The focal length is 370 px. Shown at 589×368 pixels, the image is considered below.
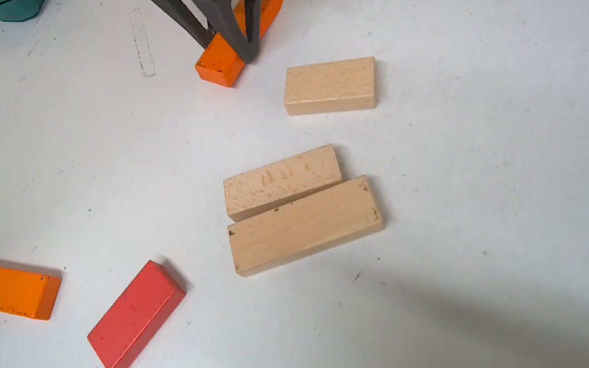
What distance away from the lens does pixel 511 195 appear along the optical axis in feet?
0.731

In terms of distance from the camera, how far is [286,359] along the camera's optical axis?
211 mm

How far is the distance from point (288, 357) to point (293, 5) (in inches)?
10.04

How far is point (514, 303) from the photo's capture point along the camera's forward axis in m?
0.202

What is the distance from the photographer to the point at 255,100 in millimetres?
289

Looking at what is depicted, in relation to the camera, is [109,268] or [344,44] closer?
[109,268]

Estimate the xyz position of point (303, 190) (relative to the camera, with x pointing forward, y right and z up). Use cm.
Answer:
(23.6, 0.4, -0.4)

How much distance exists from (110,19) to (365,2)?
25.9 centimetres

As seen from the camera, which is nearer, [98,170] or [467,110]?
[467,110]

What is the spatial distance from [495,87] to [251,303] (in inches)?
7.67

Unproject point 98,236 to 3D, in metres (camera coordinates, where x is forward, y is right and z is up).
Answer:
(0.271, -0.153, -0.038)

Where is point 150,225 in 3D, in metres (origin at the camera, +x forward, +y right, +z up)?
(0.265, -0.107, -0.029)

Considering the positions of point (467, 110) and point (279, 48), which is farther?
point (279, 48)

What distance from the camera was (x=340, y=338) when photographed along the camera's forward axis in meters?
0.210

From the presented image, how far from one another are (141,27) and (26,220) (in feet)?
0.659

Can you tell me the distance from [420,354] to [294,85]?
0.571 ft

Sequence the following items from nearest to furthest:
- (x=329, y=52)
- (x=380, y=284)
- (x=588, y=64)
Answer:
(x=380, y=284), (x=588, y=64), (x=329, y=52)

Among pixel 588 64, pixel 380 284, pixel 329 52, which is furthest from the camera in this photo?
pixel 329 52

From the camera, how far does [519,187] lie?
0.224m

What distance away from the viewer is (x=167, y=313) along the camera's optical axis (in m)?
0.232

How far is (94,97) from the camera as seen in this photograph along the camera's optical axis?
33.4cm

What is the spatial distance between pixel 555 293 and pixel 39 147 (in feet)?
1.301

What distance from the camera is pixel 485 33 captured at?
0.268 m
